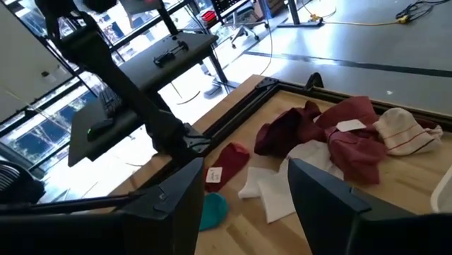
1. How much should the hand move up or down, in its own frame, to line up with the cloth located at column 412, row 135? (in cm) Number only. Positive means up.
-10.6
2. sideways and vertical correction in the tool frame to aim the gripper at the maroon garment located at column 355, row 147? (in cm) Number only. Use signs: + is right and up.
20.9, -11.8
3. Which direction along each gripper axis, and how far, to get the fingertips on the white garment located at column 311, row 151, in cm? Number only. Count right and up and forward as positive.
14.7, -14.5, 30.4
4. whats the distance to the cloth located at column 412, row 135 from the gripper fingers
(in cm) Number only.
44.9
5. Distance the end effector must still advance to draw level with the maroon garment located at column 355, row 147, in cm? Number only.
26.7
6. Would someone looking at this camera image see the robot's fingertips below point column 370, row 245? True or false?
False.
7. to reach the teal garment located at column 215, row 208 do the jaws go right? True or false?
False.
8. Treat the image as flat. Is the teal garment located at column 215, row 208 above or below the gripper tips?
Below.
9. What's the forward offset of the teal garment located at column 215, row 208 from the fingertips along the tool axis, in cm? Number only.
30.9
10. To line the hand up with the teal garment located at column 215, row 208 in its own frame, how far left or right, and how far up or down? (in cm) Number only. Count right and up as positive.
-4.3, -28.4
